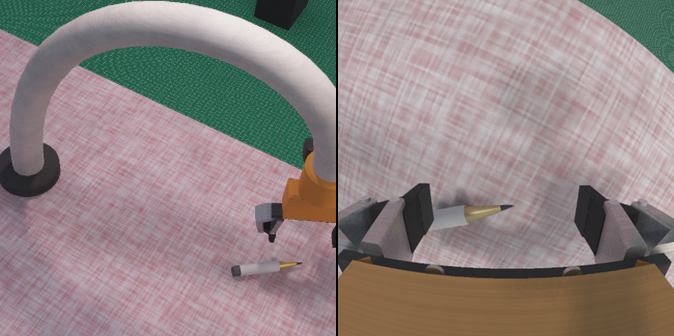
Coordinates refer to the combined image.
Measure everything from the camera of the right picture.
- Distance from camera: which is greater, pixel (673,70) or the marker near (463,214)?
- Pixel (673,70), I'd say.
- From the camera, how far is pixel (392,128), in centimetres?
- Around 14.0 centimetres.
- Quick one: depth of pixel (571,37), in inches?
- 4.9 inches from the camera.
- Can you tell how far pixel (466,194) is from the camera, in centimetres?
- The depth is 15.5 centimetres.
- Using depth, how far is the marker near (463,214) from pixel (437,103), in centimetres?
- 7.6 centimetres or so.
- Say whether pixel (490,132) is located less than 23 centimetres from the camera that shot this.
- Yep.
